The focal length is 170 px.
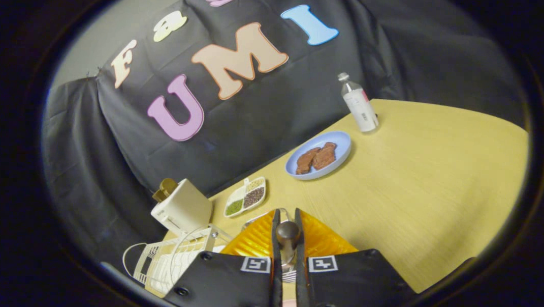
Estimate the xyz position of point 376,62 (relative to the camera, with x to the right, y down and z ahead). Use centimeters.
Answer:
(45.2, -46.6, 52.5)

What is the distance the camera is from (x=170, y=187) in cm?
46.9

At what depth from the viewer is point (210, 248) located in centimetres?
22.7

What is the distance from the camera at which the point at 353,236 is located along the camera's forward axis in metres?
0.194

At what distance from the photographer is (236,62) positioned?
61.0 cm

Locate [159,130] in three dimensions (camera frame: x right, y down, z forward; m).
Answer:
(-0.607, -0.134, 0.733)

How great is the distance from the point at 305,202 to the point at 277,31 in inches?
29.91

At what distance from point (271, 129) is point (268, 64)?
12.81 inches

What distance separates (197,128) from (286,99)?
44.0 cm

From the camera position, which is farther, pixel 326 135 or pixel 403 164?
pixel 326 135

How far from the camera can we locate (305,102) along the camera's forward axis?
656 millimetres

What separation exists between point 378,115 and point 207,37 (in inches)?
32.94

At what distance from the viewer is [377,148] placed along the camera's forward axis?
331 millimetres

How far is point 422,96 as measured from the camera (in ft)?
1.682

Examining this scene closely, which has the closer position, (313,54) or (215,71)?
(313,54)

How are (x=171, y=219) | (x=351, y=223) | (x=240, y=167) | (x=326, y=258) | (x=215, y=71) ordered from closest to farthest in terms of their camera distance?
(x=326, y=258)
(x=351, y=223)
(x=171, y=219)
(x=215, y=71)
(x=240, y=167)

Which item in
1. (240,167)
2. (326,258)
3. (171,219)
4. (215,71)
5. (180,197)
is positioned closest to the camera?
(326,258)

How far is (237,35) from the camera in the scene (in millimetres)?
557

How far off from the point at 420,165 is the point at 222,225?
508 mm

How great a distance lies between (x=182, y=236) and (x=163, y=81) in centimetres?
79.6

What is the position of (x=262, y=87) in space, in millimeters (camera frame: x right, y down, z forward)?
(-44, -314, 649)

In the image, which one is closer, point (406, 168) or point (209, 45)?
point (406, 168)

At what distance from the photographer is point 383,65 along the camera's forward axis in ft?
1.715
